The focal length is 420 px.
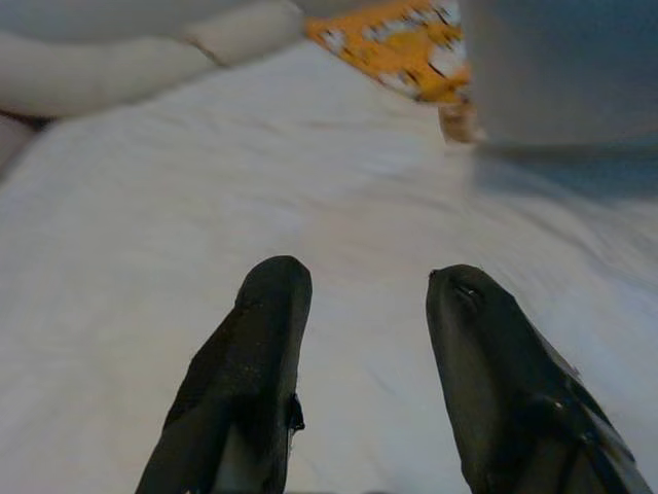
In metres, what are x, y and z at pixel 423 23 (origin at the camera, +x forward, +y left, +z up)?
(0.882, -0.189, 0.473)

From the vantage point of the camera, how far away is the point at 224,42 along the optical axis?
0.973 m

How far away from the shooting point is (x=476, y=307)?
3.03 inches

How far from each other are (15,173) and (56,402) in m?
0.641

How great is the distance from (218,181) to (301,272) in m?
0.519

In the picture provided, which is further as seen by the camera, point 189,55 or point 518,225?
point 189,55

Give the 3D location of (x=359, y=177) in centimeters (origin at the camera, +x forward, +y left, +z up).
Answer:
(51.3, -3.2, 8.5)

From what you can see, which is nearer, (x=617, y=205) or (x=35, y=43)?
(x=617, y=205)

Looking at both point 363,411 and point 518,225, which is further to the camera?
point 518,225

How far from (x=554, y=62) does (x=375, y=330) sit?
25.3 centimetres

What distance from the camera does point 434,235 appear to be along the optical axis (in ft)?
1.331

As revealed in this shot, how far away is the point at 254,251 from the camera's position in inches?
17.57

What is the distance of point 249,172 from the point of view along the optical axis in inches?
22.89

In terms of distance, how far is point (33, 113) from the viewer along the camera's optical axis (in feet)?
3.040

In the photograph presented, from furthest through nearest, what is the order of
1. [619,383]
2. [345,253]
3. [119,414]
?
[345,253], [119,414], [619,383]

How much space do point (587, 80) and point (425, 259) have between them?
0.194 meters

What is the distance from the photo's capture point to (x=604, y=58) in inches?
12.55

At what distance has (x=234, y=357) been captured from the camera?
0.212 ft

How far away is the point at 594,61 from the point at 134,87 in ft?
3.006

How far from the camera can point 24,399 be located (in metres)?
0.357

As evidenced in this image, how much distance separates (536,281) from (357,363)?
15.9 cm

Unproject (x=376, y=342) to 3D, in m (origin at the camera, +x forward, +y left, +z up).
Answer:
(0.327, -0.034, -0.073)

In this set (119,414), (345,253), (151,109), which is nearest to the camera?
(119,414)
